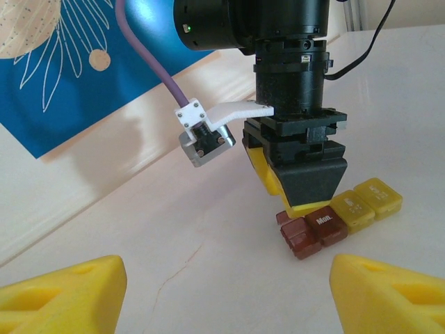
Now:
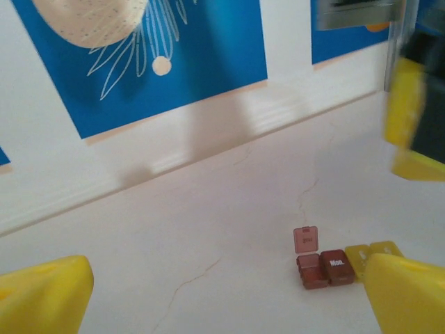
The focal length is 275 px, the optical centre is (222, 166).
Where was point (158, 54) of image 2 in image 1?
[91, 48]
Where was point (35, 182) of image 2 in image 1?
[0, 216]
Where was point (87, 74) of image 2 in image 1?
[20, 87]
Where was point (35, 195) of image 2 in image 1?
[4, 230]
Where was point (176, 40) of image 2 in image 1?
[107, 27]
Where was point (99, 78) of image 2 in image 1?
[35, 89]
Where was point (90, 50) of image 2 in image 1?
[13, 60]
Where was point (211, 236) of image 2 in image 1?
[190, 224]
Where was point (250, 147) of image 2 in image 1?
hidden
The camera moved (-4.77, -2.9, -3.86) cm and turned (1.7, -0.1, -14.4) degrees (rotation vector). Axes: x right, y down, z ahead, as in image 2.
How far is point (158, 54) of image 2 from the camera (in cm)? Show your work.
Match in image 1: (91, 48)
Lens distortion: small
Without the rotation = (91, 48) rotated by (-1.7, 0.1, 14.4) degrees = (125, 29)
Parallax in x = 125 − 158 = -33 px
Pixels from centre = 125 − 222 = -97 px
Depth = (focal length × move right − pixels from centre × move ahead) ÷ parallax = (275 × (-4.77) − (-97) × (-3.86)) ÷ (-33) = (-1311.75 − 374.42) ÷ (-33) = -1686.17 ÷ (-33) = 51.1 cm
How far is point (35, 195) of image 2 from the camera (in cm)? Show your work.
Match in image 1: (4, 230)
Lens distortion: small
Without the rotation = (4, 230) rotated by (-1.7, 0.1, 14.4) degrees = (-6, 182)
Parallax in x = -6 − 35 = -41 px
Pixels from centre = -6 − 222 = -228 px
Depth = (focal length × move right − pixels from centre × move ahead) ÷ parallax = (275 × (-4.77) − (-228) × (-3.86)) ÷ (-41) = (-1311.75 − 880.08) ÷ (-41) = -2191.83 ÷ (-41) = 53.5 cm
